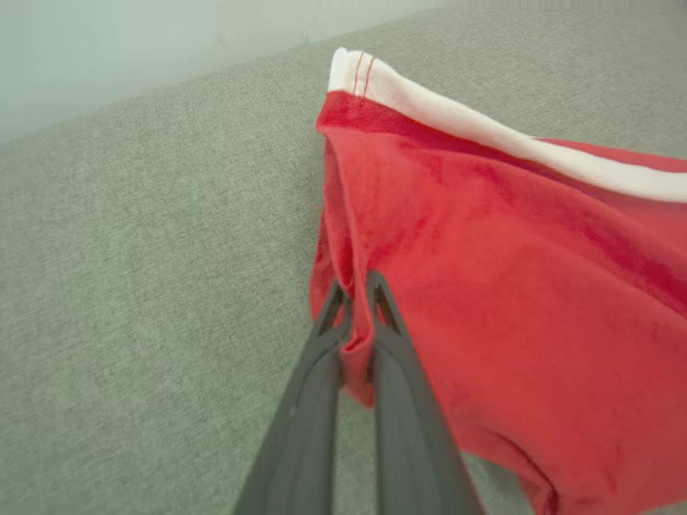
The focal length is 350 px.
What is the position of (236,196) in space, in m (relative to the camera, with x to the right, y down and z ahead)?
(-0.053, -0.031, 0.177)

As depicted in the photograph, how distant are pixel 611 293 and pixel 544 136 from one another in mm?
106

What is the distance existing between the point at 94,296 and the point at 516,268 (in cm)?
18.2

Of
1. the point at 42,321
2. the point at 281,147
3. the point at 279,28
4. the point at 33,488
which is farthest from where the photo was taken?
the point at 279,28

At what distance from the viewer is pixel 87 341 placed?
5.56 inches

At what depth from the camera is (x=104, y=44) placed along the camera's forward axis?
31.5 centimetres

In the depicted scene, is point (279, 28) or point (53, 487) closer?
point (53, 487)

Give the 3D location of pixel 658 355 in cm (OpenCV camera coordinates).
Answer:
(12.6, 3.9, 12.9)

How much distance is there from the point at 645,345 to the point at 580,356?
0.029 meters

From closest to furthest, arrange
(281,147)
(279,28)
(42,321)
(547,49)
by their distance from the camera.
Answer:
(42,321) < (281,147) < (547,49) < (279,28)

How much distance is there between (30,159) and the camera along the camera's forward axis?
0.634 feet

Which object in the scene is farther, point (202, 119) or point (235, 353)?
point (202, 119)

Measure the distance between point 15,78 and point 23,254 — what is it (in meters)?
0.250

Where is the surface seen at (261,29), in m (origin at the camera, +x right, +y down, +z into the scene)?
(-0.085, -0.239, 0.369)

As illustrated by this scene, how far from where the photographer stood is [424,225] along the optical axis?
0.152 metres

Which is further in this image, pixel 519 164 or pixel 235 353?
pixel 519 164

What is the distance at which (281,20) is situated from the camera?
1.219 ft

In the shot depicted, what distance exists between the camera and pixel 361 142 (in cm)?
16.2

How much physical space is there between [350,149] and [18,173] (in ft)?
0.600

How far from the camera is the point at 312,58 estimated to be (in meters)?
0.241

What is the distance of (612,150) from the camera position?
0.631ft

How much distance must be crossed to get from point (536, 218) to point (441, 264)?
0.179 feet

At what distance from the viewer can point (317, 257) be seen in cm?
15.4
